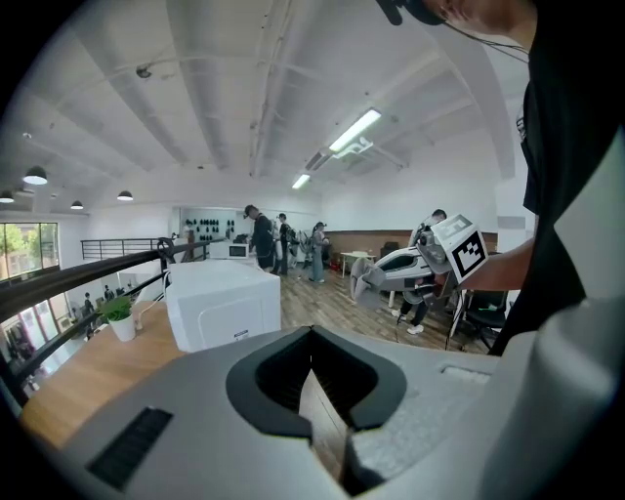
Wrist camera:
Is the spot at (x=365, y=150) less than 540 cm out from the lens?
Yes
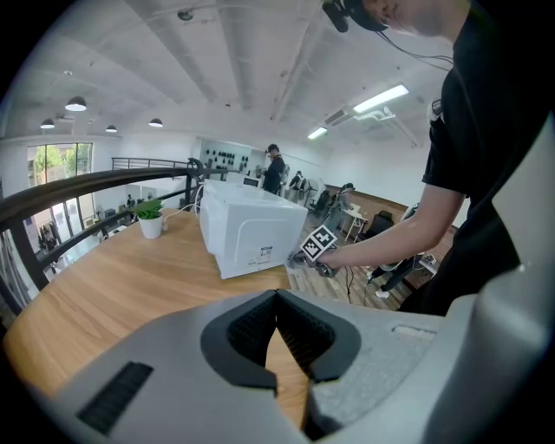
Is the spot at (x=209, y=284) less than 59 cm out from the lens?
Yes
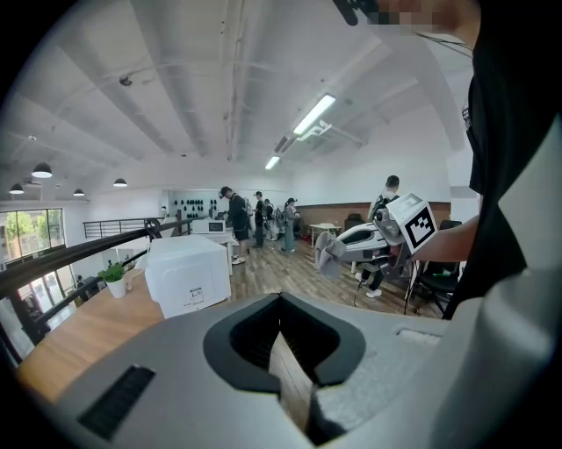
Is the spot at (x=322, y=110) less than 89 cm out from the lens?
No
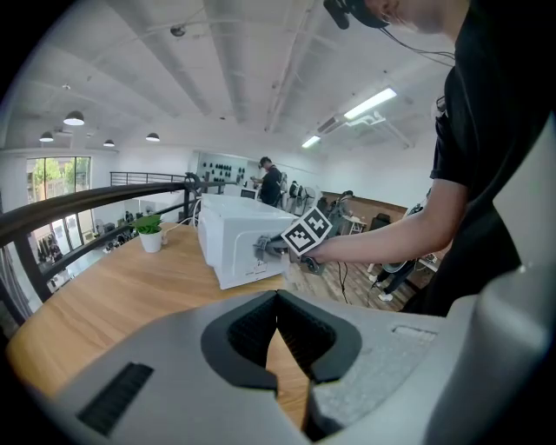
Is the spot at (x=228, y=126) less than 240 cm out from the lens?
No
